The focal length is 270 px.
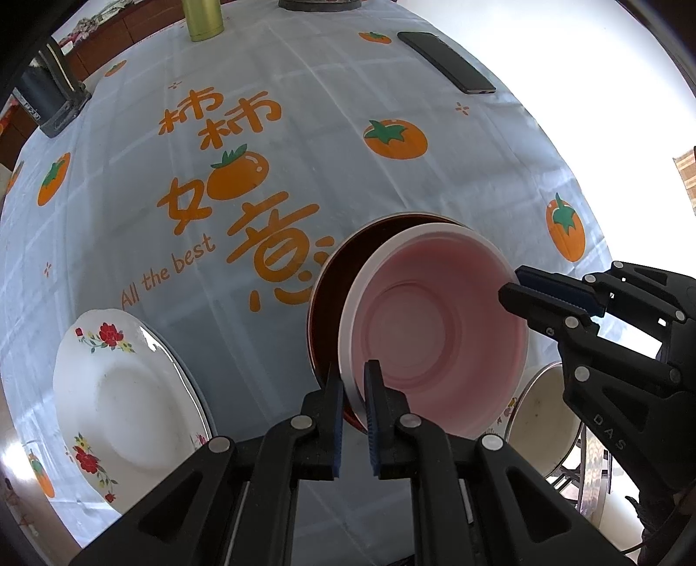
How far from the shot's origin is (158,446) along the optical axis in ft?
0.472

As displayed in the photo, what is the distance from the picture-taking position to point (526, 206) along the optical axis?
0.226 metres

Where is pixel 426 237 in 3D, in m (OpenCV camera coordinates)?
(0.038, -0.031, 0.128)

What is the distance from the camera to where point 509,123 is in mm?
246

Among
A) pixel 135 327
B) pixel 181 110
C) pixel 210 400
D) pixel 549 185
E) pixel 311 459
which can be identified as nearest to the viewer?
pixel 311 459

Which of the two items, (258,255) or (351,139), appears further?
(351,139)

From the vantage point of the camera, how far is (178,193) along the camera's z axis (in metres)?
0.184

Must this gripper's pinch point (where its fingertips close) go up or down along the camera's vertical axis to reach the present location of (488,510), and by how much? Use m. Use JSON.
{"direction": "down", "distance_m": 0.018}

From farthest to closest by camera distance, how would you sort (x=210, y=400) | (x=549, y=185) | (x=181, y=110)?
(x=549, y=185)
(x=181, y=110)
(x=210, y=400)

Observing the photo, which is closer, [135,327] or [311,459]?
[311,459]

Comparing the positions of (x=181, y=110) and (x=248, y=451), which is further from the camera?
(x=181, y=110)

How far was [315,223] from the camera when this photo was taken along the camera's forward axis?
0.194m

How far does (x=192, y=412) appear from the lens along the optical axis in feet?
0.425

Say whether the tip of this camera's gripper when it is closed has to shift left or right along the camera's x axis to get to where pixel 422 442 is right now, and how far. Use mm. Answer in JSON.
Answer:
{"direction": "right", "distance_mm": 21}

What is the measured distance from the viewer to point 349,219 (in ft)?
0.650

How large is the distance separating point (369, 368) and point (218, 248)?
14.7 centimetres

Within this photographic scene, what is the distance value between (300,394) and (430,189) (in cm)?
19.6

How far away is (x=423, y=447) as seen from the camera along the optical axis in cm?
6.4

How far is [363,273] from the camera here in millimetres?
115

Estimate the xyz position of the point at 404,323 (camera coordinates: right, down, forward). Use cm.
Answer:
(3.4, 1.5, 16.7)

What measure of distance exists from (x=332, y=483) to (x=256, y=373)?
0.342 ft

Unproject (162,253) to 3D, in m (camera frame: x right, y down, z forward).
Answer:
(-0.153, -0.038, 0.176)

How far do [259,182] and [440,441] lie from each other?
21.1 cm

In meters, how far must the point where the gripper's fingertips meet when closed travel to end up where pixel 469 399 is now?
0.077

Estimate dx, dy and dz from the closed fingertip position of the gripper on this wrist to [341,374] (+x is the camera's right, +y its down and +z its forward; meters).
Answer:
(-0.003, -0.004, -0.024)

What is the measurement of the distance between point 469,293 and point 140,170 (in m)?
0.311

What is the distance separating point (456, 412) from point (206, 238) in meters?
0.214
